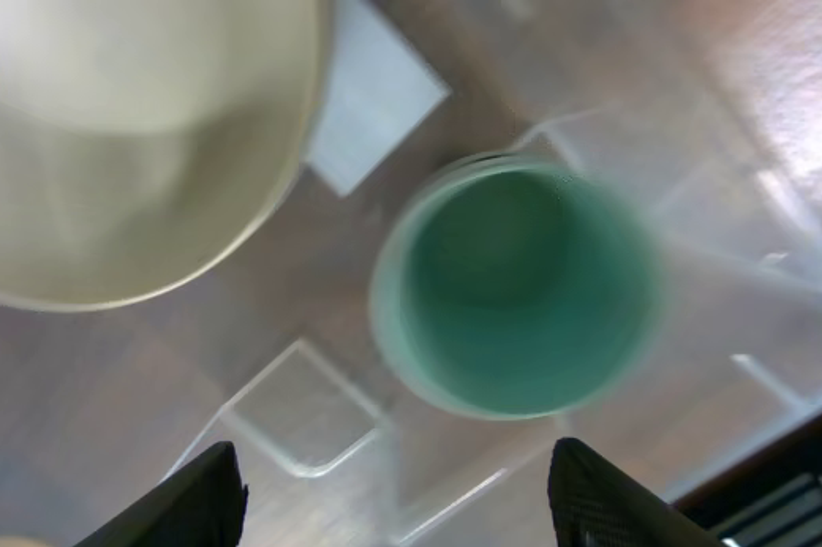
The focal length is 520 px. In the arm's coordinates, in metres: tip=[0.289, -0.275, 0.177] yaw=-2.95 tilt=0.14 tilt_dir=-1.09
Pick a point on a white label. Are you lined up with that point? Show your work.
White label: pixel (369, 103)
Going straight down, the gripper lands at: (407, 336)
Gap right in the picture: about -0.024 m
Gap up in the picture: about 0.068 m
Picture right, in the arm's axes = (cos(yaw), sin(yaw)) = (cos(-2.95), sin(-2.95)) = (-0.982, -0.190)
Picture up, in the arm's axes = (-sin(yaw), cos(yaw)) = (0.190, -0.982)
Move = gap right * picture right + gap up * picture up = -0.024 * (-0.982, -0.190) + 0.068 * (0.190, -0.982) = (0.036, -0.062) m
Target = tip + move = (0.289, -0.275) + (0.036, -0.062) = (0.325, -0.337) m
Length of the move = sqrt(0.036^2 + (-0.062)^2) = 0.072 m
Lined up (within 0.02 m)? 0.072 >= 0.02, so no
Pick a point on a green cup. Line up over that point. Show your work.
Green cup: pixel (519, 285)
Going straight down, the gripper lands at: (407, 336)
Gap right in the picture: about 0.049 m
Gap up in the picture: about -0.011 m (measured in the arm's xy plane; from this camera angle, the point appears above the landing spot)
Picture right, in the arm's axes = (cos(yaw), sin(yaw)) = (cos(-2.95), sin(-2.95)) = (-0.982, -0.190)
Picture up, in the arm's axes = (-sin(yaw), cos(yaw)) = (0.190, -0.982)
Move = gap right * picture right + gap up * picture up = 0.049 * (-0.982, -0.190) + (-0.011) * (0.190, -0.982) = (-0.050, 0.001) m
Target = tip + move = (0.289, -0.275) + (-0.050, 0.001) = (0.239, -0.274) m
Length of the move = sqrt((-0.050)^2 + 0.001^2) = 0.050 m
Lined up before the move (within 0.02 m)? 0.050 >= 0.02, so no
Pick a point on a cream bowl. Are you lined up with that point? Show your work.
Cream bowl: pixel (84, 143)
Going straight down, the gripper lands at: (407, 336)
Gap right in the picture: about -0.151 m
Gap up in the picture: about 0.050 m
Picture right, in the arm's axes = (cos(yaw), sin(yaw)) = (cos(-2.95), sin(-2.95)) = (-0.982, -0.190)
Picture up, in the arm's axes = (-sin(yaw), cos(yaw)) = (0.190, -0.982)
Move = gap right * picture right + gap up * picture up = -0.151 * (-0.982, -0.190) + 0.050 * (0.190, -0.982) = (0.158, -0.020) m
Target = tip + move = (0.289, -0.275) + (0.158, -0.020) = (0.447, -0.295) m
Length of the move = sqrt(0.158^2 + (-0.020)^2) = 0.159 m
Lined up (within 0.02 m)? 0.159 >= 0.02, so no
